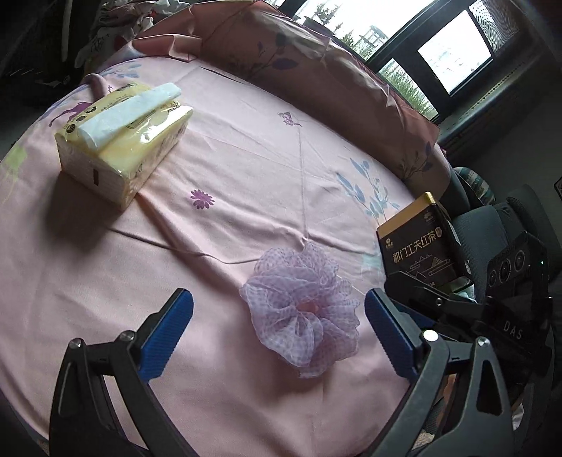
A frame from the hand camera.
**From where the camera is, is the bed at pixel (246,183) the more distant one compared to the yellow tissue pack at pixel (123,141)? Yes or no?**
yes

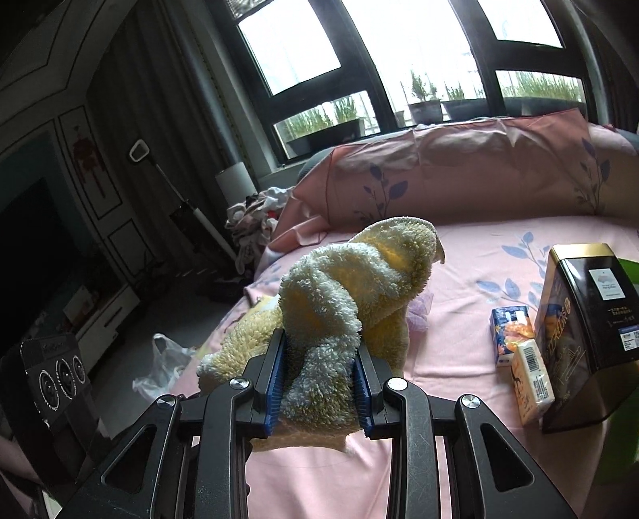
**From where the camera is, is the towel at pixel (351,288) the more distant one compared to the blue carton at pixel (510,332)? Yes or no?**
no

